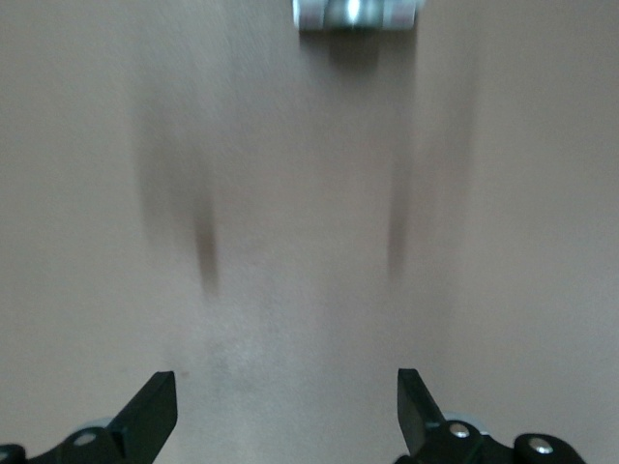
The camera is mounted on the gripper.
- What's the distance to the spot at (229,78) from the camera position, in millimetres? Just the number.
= 166
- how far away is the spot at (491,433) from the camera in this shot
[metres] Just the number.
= 0.227
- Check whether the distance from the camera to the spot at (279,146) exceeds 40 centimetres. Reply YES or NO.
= NO
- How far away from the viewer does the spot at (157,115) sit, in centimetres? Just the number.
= 16.7
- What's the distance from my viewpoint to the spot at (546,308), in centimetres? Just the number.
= 20.9
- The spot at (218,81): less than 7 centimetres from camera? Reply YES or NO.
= NO
